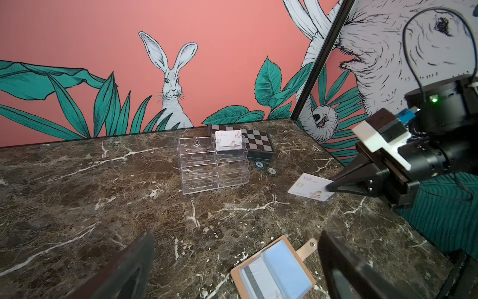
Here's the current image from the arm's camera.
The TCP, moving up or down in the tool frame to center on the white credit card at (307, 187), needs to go 0.11 metres down.
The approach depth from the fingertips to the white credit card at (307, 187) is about 0.18 metres.
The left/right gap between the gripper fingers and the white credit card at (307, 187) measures 0.14 metres right.
